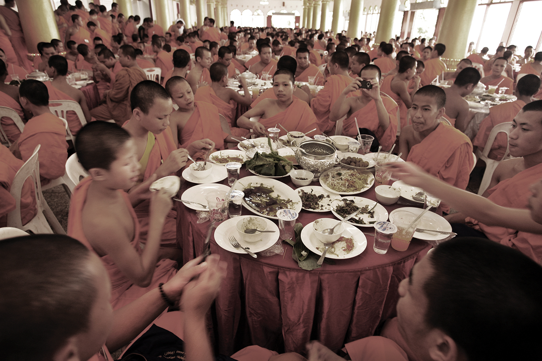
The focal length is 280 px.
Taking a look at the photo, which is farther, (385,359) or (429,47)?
(429,47)

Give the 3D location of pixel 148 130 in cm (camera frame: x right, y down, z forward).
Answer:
(-106, -43, 245)

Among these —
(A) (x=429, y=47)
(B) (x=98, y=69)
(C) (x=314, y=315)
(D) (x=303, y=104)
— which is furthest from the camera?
(A) (x=429, y=47)

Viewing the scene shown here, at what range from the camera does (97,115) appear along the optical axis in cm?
503

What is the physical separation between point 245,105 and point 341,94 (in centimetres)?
193

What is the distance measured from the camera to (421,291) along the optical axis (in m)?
0.88

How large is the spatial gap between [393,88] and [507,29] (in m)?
14.1

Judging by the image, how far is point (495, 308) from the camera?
27.9 inches

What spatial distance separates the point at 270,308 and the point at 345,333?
0.45 m

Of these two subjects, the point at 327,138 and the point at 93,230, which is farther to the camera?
the point at 327,138

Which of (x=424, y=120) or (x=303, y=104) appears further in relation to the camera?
(x=303, y=104)

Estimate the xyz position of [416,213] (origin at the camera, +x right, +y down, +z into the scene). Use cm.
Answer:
(87, 20, 171)

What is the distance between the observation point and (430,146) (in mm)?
2617

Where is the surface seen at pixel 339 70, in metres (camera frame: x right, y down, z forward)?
(1.24, -1.99, 5.13)

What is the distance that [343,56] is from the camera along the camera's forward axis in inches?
196

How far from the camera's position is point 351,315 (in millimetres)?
1577

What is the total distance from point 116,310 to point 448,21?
11439 mm

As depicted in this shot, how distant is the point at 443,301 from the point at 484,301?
10 centimetres

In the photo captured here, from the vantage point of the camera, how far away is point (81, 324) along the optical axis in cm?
69

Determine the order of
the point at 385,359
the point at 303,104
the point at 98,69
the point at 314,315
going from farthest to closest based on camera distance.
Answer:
1. the point at 98,69
2. the point at 303,104
3. the point at 314,315
4. the point at 385,359

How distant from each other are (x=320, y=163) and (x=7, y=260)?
1727 millimetres

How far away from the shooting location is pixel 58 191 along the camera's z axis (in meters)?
4.05

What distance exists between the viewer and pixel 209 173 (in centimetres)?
219
